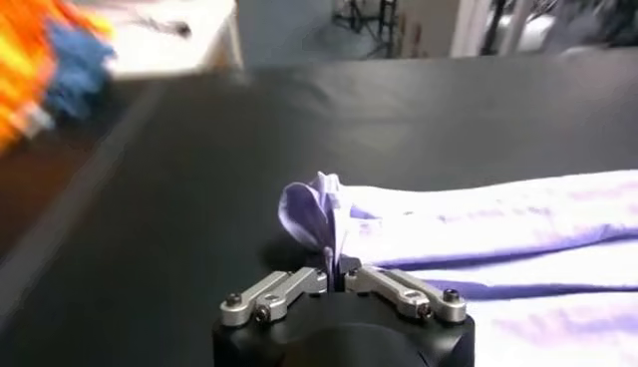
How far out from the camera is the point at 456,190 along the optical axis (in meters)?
0.300

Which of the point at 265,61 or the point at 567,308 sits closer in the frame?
the point at 567,308

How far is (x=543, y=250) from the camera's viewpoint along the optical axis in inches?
9.81

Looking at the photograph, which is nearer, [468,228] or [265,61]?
[468,228]

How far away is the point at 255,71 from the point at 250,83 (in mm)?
42

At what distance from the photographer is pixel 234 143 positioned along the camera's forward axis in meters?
0.389

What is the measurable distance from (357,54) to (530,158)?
8.582ft

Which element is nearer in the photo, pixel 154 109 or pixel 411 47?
pixel 154 109

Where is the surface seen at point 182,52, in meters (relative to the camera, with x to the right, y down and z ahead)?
(-0.271, -0.262, 0.645)

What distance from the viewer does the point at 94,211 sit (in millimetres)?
309

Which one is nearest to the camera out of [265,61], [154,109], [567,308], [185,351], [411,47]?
[185,351]

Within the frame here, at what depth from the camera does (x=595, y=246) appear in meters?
0.251

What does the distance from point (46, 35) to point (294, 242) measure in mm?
465

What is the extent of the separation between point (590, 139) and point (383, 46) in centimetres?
249.3

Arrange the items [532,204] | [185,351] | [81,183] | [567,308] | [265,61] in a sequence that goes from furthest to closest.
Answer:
[265,61]
[81,183]
[532,204]
[567,308]
[185,351]

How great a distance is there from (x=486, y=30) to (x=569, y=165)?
2.432 meters

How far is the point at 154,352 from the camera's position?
0.693 ft

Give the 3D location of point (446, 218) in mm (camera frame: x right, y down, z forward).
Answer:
(101, 27, 261)

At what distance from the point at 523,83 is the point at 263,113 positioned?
389 mm

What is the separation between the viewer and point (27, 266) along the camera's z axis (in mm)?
264

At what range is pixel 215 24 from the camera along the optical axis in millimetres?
803

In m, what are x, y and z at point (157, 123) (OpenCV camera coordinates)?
(-0.213, -0.081, 0.427)

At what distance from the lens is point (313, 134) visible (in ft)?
1.305
